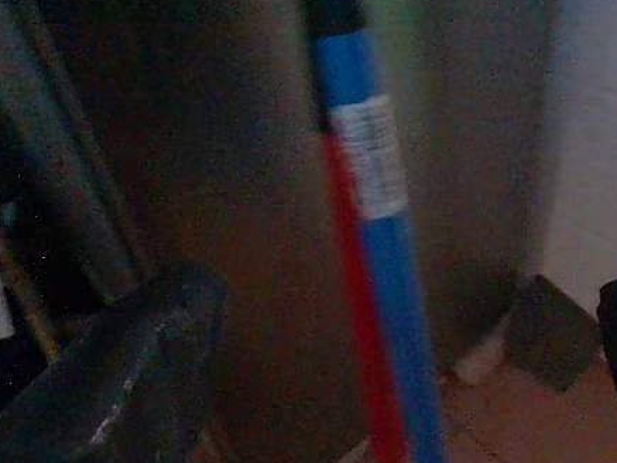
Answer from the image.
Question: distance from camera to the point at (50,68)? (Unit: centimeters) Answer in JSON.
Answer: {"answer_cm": 39.3}

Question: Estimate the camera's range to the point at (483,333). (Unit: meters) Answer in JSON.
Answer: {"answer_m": 0.972}

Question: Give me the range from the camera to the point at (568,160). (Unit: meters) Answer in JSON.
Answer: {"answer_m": 0.862}

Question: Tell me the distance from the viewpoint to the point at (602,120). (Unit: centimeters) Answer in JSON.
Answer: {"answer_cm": 79.0}

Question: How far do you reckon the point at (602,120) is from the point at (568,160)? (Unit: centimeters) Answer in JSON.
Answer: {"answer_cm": 8.8}

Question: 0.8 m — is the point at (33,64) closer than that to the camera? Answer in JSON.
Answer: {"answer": true}

